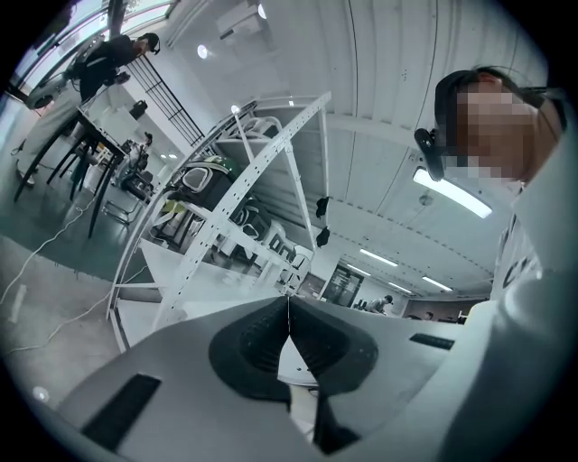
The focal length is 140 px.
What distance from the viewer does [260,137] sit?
590 millimetres

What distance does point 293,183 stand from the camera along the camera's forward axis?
0.719 meters

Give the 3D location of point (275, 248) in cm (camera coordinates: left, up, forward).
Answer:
(10.6, -16.8, 122.1)

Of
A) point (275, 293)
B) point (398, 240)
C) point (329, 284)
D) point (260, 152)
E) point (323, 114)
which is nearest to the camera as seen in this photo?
point (260, 152)

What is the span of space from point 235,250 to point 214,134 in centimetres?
370.9

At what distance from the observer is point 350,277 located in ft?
15.107

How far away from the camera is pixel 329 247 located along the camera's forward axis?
4.983 meters

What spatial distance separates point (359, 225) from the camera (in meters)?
3.384

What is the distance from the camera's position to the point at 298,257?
2.964 metres

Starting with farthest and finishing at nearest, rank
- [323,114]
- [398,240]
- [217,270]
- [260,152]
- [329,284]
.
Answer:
1. [329,284]
2. [398,240]
3. [217,270]
4. [323,114]
5. [260,152]

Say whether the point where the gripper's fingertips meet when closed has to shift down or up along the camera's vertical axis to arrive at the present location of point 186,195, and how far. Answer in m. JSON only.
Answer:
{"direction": "up", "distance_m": 0.190}

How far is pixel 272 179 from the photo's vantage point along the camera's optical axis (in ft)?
2.829

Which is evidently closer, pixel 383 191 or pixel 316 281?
pixel 383 191

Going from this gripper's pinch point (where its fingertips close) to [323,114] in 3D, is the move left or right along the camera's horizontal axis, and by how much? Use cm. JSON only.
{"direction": "right", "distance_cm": 20.7}

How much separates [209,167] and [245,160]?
0.336 metres

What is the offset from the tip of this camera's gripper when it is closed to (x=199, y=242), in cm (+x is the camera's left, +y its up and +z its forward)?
(26.4, 1.8, 24.5)

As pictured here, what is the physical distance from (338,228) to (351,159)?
2698 mm

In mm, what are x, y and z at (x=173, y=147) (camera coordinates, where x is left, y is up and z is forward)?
(4069, 2964, 3586)

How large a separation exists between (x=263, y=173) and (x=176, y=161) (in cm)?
560.8

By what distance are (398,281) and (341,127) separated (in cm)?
542.6

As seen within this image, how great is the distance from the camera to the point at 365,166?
1879mm

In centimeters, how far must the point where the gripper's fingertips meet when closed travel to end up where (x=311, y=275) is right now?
525.9

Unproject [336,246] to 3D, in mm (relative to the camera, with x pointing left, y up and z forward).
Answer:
(-1795, -617, 4846)

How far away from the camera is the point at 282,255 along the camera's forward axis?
4.562 feet

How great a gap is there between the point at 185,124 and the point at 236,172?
5.823 meters

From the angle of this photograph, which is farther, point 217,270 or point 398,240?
point 398,240

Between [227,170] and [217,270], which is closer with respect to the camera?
[227,170]
